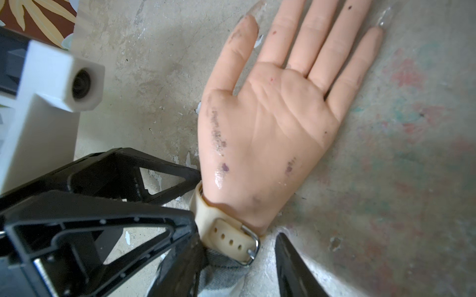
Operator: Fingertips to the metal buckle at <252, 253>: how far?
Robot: 0.013m
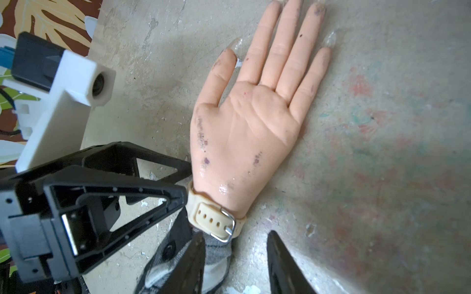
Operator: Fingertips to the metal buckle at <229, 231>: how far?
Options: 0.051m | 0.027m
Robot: 0.027m
